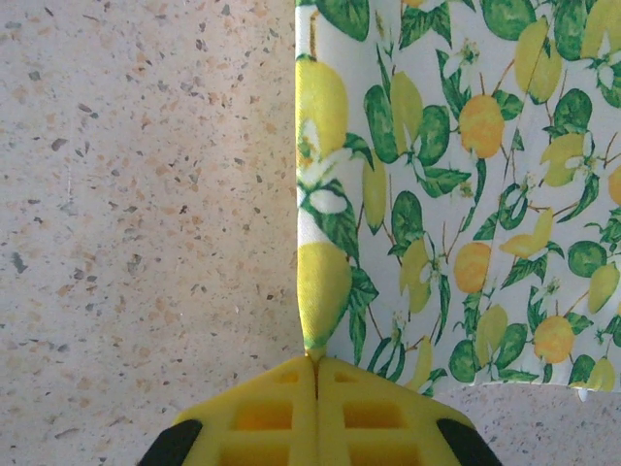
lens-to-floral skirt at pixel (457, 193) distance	0.142 m
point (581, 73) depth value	0.151 m
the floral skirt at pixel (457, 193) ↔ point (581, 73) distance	0.074 m
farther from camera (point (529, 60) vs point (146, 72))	Point (529, 60)
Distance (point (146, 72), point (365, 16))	0.064 m
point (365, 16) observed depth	0.110 m
